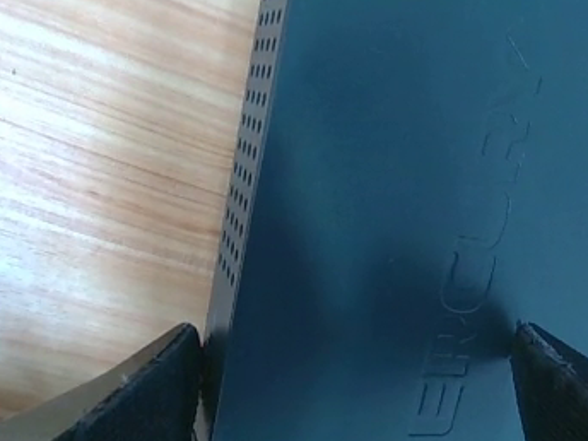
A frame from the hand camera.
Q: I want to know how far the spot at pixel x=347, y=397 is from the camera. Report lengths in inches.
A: 5.4
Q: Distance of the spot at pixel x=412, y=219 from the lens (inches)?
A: 5.2
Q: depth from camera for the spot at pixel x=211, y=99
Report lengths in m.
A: 0.149
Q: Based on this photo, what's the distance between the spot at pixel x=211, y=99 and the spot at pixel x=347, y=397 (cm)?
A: 7.1
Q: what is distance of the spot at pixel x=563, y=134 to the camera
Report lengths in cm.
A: 13.4
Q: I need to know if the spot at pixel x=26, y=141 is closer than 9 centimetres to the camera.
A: No.
